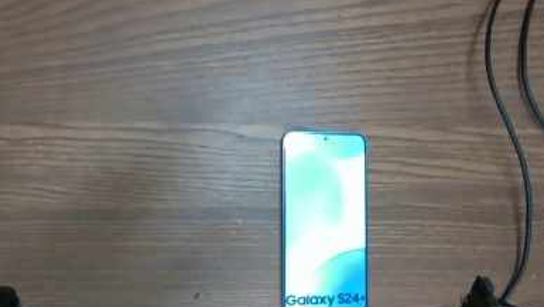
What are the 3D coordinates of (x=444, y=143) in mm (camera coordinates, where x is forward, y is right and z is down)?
(436, 160, -9)

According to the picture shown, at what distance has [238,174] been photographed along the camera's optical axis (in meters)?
0.397

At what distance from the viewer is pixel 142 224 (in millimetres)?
380

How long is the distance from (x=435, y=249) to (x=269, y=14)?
0.262 meters

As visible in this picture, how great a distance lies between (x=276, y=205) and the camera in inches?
15.85

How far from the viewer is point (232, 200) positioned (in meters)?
0.395

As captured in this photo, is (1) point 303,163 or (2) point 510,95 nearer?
(1) point 303,163

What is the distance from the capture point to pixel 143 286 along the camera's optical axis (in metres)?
0.378

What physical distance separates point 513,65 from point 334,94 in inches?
7.25

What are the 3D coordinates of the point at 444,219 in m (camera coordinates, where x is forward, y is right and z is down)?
(0.433, 0.159, 0.061)

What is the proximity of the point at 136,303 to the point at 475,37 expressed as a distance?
394mm

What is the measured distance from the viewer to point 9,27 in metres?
0.366

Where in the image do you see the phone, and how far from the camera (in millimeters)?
[322, 222], 402 millimeters

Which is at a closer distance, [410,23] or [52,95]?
[52,95]

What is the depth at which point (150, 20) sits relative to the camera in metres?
0.389

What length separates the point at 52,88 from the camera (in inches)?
14.60

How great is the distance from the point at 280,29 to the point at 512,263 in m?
0.310

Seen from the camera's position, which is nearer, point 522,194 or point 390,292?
point 390,292
